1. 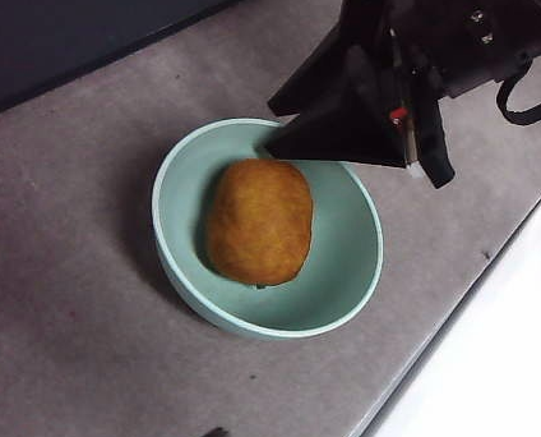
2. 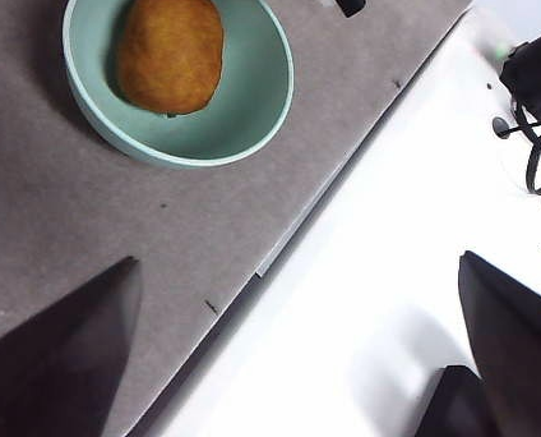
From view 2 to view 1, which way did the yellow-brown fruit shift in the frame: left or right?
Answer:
Right
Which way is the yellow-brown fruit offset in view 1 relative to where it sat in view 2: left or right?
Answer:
Right
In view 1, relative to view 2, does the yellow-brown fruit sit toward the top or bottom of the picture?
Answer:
Bottom
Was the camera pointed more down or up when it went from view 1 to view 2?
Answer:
Down
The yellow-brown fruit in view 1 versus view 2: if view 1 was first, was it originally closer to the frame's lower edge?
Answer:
Yes
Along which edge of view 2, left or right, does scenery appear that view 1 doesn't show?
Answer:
Right
